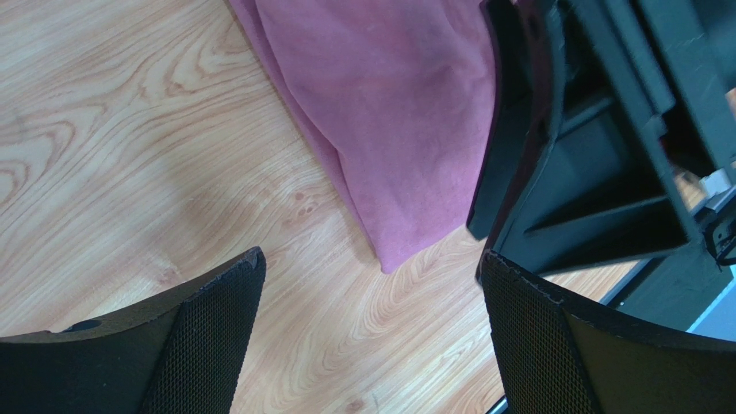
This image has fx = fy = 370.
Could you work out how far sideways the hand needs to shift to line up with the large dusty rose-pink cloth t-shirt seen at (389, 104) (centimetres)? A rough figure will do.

1 cm right

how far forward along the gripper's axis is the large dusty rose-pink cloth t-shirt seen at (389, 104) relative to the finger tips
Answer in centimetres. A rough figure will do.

Approx. 14 cm

